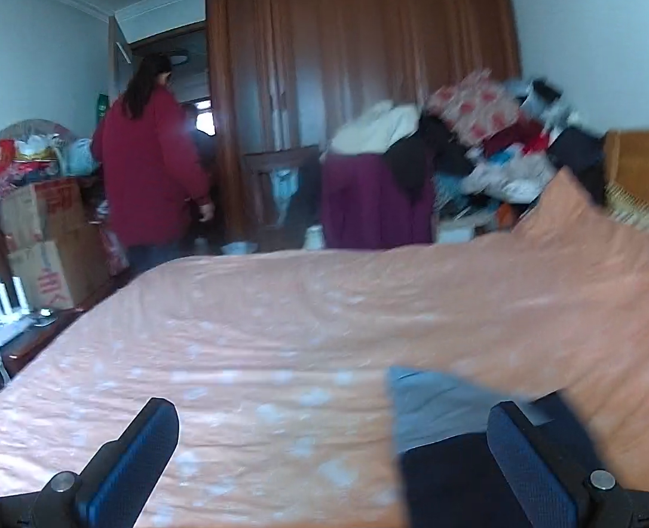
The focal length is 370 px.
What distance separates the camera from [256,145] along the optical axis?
2235 millimetres

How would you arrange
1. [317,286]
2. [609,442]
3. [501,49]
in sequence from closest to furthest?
1. [609,442]
2. [317,286]
3. [501,49]

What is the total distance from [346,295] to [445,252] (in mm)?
499

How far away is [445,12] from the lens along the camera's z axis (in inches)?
74.83

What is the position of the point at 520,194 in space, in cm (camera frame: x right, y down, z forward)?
(81.6, -31.1, 138.5)

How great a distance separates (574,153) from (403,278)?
1105 millimetres

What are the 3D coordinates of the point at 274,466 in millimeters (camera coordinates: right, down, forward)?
(-66, 256, 420)

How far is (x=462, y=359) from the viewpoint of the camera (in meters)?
0.60

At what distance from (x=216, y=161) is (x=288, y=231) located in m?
0.83

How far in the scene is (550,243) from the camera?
112.9 centimetres

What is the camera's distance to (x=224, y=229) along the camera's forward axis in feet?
7.76

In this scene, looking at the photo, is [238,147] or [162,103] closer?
[162,103]

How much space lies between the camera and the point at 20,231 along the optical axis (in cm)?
130.5

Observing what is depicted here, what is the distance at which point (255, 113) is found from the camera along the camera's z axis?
7.183ft

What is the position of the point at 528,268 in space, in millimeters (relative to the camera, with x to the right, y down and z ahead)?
(612, 3, 995)

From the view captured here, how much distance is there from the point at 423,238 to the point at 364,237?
0.917ft

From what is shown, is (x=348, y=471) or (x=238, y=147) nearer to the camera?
(x=348, y=471)

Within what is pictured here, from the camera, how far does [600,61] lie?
120.9 centimetres

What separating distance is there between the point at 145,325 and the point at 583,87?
213.4 centimetres

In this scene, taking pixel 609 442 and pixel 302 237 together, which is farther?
pixel 302 237

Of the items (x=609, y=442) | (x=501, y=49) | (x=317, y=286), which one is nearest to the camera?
(x=609, y=442)

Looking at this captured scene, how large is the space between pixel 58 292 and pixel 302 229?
1.24 meters

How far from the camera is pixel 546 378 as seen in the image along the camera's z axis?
0.50m
